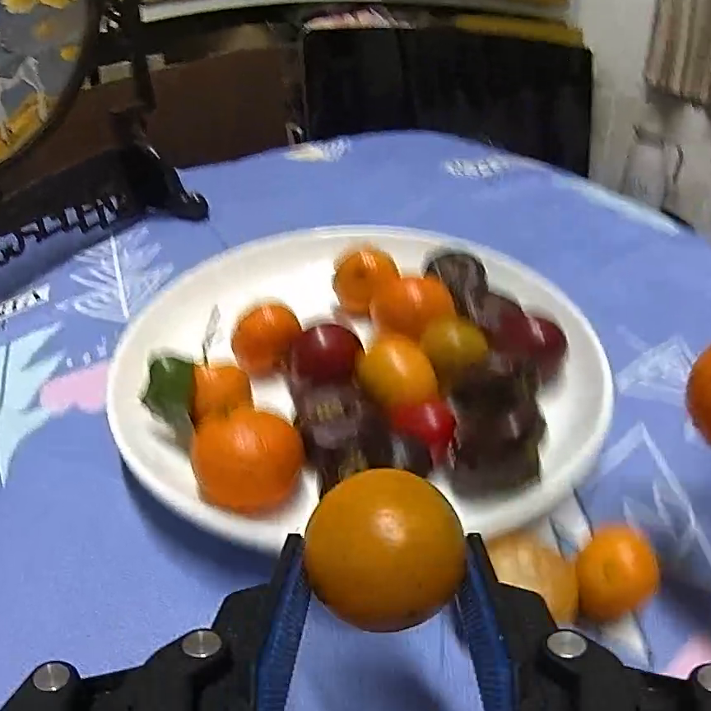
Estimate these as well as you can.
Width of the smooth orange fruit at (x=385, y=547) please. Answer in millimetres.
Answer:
36 mm.
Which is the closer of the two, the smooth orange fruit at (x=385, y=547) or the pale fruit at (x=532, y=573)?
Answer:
The smooth orange fruit.
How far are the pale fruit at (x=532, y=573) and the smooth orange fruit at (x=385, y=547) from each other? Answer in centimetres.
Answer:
8.5 cm.
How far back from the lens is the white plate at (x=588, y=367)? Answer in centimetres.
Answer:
24.8 cm.
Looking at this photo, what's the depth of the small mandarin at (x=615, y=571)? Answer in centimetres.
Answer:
16.2 cm.
